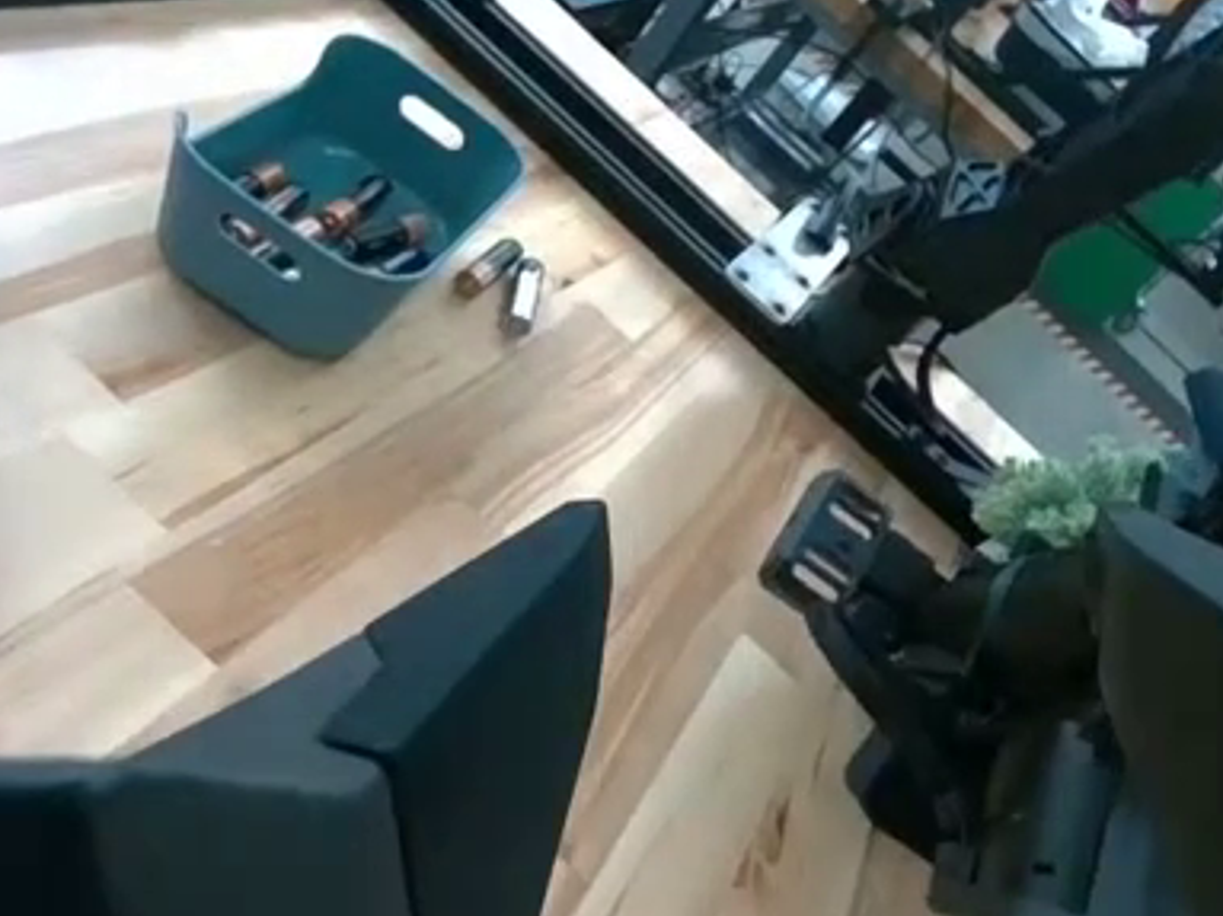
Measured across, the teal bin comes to 10 cm.
